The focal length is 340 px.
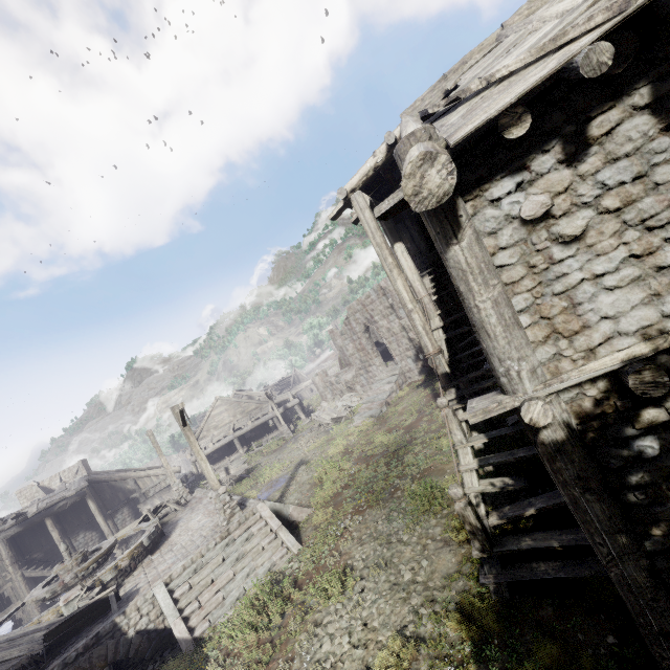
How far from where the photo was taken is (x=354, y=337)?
27.5 meters

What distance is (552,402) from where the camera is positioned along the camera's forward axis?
378cm

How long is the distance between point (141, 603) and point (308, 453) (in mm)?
12883

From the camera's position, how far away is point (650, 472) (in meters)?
3.60

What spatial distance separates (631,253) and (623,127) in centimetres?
126

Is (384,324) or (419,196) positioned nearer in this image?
(419,196)

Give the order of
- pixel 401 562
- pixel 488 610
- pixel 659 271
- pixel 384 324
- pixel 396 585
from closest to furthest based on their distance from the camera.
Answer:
pixel 659 271 < pixel 488 610 < pixel 396 585 < pixel 401 562 < pixel 384 324

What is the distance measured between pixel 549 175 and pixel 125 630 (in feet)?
47.0

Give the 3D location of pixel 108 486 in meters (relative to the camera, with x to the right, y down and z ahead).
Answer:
(-17.37, 11.59, 25.67)

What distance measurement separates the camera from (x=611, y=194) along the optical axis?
346 centimetres

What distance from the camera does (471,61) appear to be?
765 cm

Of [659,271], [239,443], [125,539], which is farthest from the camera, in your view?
[239,443]

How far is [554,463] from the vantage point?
154 inches

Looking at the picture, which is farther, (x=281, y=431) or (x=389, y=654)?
(x=281, y=431)

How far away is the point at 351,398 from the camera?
29.0 metres

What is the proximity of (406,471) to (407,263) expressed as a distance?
300 inches

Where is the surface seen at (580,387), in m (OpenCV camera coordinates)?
(2.75, 0.59, 3.75)

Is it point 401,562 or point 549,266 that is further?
point 401,562

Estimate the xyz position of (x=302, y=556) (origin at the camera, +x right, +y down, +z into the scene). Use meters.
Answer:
(-1.06, 7.09, 10.73)

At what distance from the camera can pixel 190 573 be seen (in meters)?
10.6

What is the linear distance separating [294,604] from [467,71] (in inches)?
527

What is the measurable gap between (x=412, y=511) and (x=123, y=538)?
48.6ft

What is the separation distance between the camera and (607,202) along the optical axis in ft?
11.4
